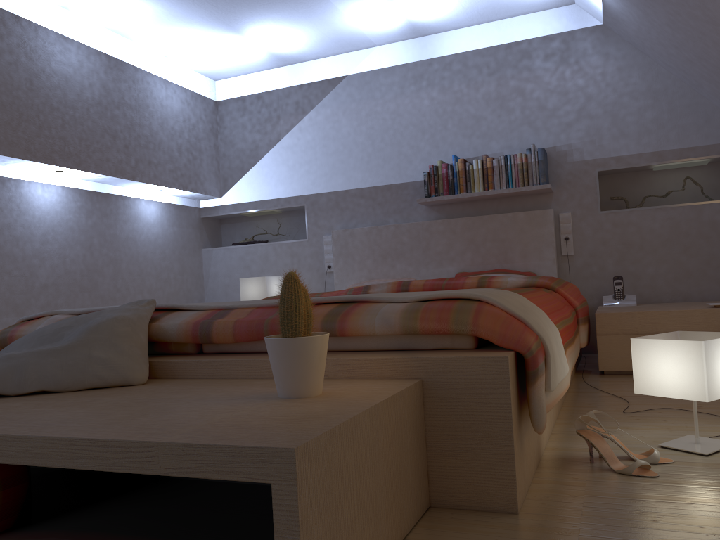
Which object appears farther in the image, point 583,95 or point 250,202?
point 250,202

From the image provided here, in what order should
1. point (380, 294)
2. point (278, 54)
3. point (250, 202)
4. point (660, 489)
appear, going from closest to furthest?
point (660, 489) < point (380, 294) < point (278, 54) < point (250, 202)

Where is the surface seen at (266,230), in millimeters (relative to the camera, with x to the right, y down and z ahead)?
(-821, -350, 5498)

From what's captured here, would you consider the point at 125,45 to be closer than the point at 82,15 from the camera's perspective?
No

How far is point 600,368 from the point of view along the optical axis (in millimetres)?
3287

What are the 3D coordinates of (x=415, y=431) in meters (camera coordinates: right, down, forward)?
(0.13, 0.37, 1.43)

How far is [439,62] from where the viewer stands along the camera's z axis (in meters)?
4.61

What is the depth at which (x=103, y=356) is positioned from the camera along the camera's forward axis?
1.68 m

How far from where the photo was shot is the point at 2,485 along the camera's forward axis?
1.34m

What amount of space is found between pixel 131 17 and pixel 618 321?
3.52 m

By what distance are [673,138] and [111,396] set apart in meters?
3.80

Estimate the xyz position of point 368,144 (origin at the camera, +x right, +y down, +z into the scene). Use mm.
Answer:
(62, -970, 4817)

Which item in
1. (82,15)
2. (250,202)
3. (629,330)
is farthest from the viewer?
(250,202)

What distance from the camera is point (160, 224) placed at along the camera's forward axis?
4918 mm

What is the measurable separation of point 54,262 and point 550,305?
3098 mm

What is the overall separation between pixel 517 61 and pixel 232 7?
1.98m

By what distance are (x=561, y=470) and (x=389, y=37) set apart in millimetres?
3718

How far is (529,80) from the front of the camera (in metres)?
4.36

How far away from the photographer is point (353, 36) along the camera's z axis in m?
4.57

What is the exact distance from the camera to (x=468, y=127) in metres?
4.52

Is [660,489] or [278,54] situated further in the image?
[278,54]

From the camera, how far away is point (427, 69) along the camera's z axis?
183 inches

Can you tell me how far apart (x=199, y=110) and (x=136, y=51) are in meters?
0.75
